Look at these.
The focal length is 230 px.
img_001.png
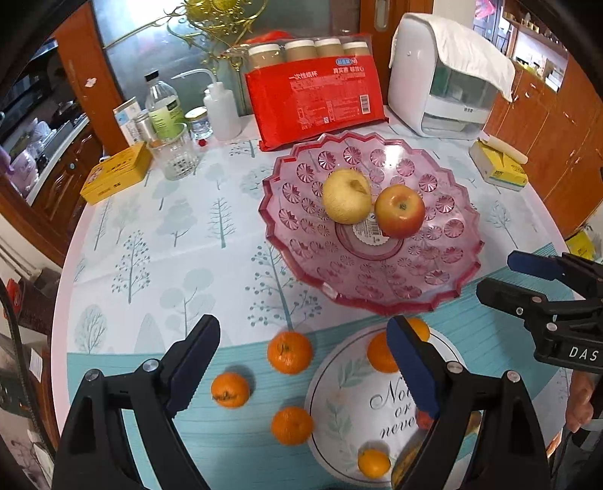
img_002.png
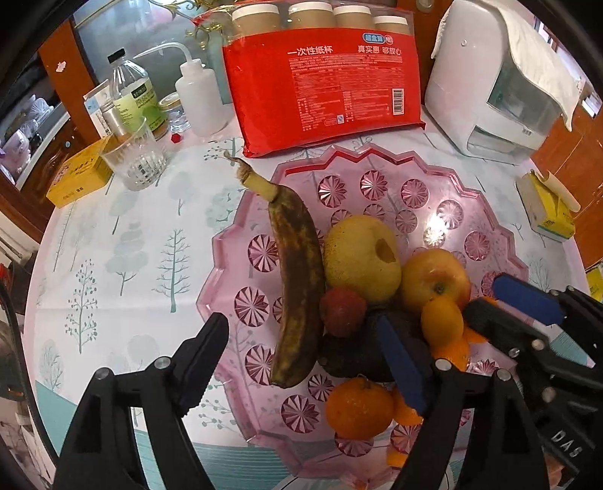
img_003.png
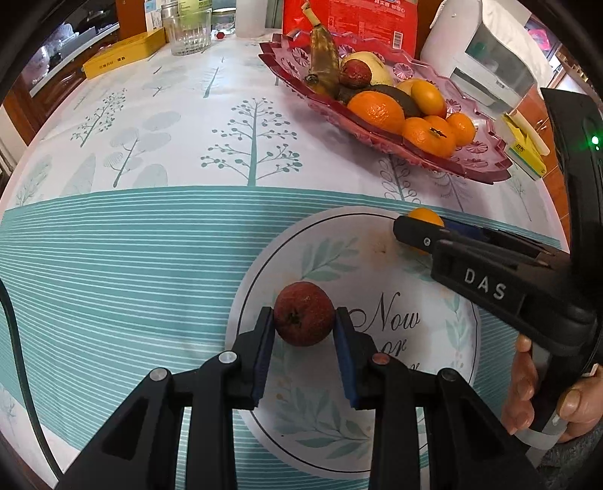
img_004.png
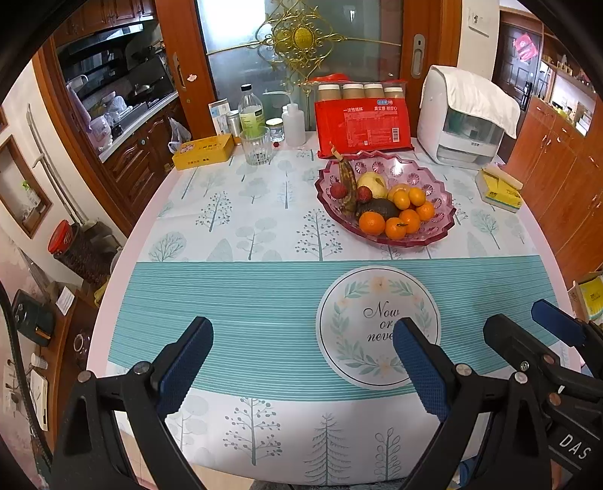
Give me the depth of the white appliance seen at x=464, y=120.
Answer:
45.3 centimetres
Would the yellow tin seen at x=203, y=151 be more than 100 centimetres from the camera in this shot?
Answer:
No
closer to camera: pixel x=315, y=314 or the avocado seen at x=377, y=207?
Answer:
Pixel x=315, y=314
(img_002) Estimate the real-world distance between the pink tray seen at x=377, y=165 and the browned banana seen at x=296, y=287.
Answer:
13.9 centimetres
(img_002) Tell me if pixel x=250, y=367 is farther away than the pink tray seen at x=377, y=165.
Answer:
No
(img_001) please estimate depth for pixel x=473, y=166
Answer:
39.9 centimetres
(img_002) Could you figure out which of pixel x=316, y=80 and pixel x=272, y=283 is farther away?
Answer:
Pixel x=316, y=80
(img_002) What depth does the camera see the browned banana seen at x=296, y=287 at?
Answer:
16.2 centimetres
